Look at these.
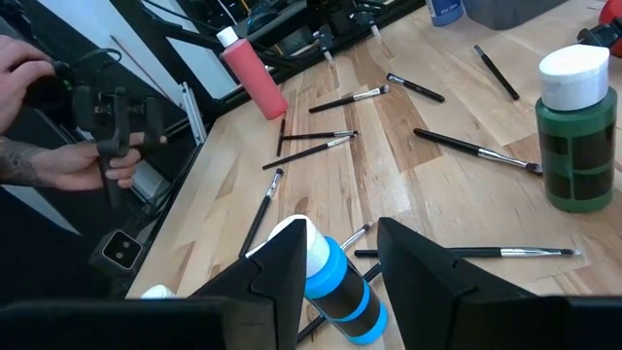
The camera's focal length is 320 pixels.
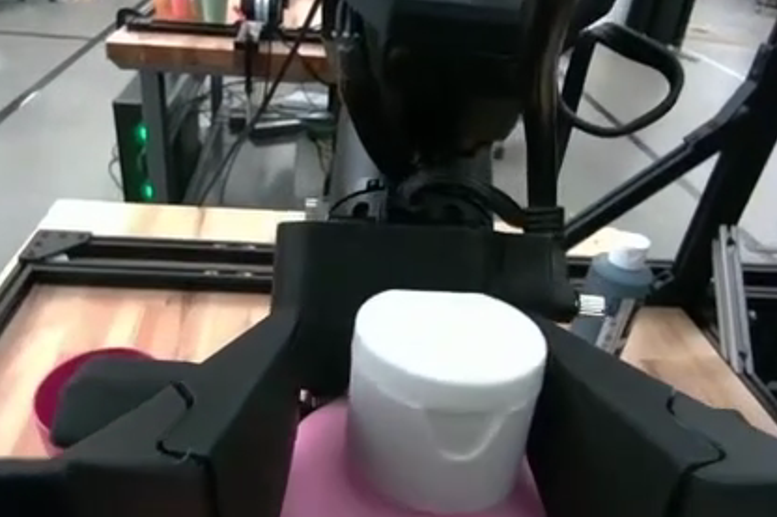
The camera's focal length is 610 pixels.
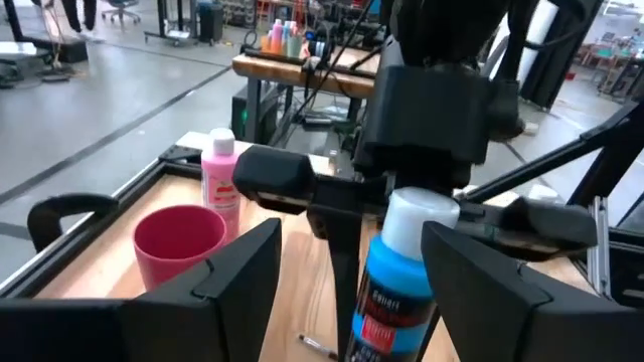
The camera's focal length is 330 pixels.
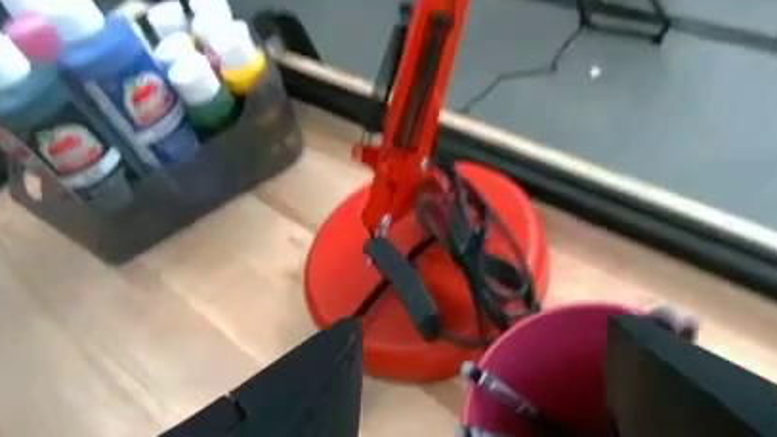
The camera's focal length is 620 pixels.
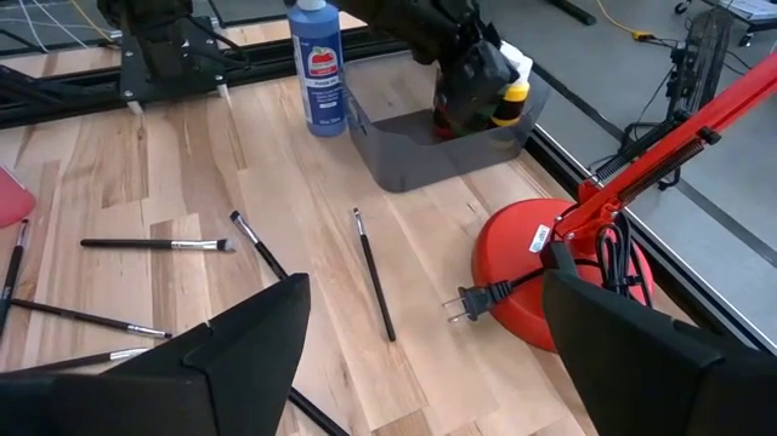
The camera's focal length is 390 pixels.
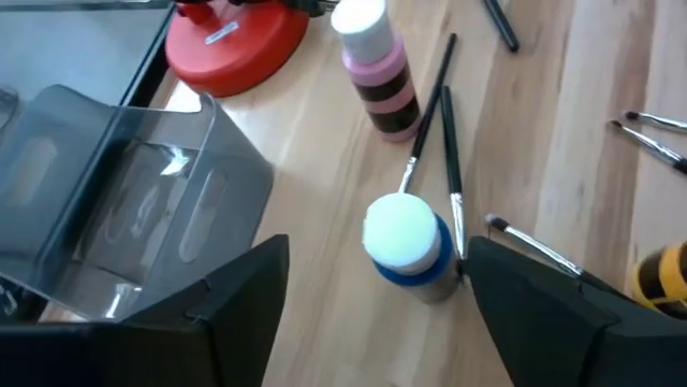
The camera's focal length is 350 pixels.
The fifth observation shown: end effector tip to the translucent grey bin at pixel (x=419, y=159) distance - 28.7 centimetres
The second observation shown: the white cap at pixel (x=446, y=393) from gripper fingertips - 3.1 centimetres
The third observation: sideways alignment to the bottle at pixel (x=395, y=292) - right: 1.9 centimetres
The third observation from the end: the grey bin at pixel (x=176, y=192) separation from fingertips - 39.0 centimetres
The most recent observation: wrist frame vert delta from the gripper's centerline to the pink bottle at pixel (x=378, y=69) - up: 5.6 centimetres
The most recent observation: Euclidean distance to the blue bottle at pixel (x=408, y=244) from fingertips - 1.7 centimetres
